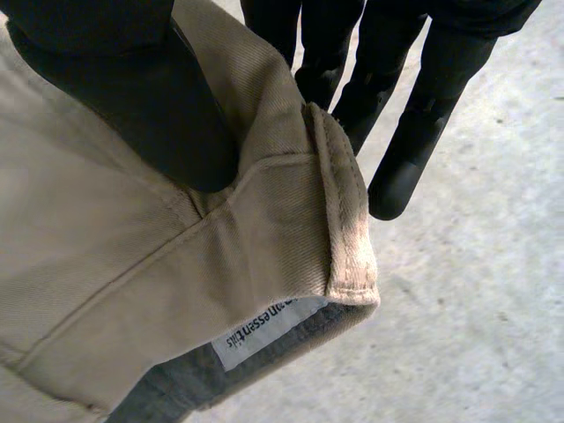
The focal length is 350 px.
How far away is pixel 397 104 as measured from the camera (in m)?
0.76

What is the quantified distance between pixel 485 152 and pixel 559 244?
0.22 meters

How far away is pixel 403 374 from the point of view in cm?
62.1

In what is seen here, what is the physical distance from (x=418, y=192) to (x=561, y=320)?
1.084 ft

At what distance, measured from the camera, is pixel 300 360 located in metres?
0.65

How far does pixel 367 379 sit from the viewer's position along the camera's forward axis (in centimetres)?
62.6

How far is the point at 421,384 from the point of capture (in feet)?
2.01

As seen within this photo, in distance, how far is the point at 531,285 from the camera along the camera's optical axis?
2.059 feet

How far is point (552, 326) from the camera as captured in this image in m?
0.61

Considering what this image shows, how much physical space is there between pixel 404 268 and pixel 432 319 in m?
0.10

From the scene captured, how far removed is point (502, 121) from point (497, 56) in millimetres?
155

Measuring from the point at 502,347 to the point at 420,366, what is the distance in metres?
0.15

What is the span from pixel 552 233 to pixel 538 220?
32 millimetres

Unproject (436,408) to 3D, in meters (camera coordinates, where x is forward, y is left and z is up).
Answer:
(0.600, -0.275, -0.349)

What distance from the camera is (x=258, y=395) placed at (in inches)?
25.39

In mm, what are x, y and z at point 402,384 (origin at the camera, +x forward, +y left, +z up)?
(616, -221, -315)

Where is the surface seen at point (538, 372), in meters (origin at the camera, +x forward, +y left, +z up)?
(0.593, -0.448, -0.282)

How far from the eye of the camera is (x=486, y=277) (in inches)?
25.26
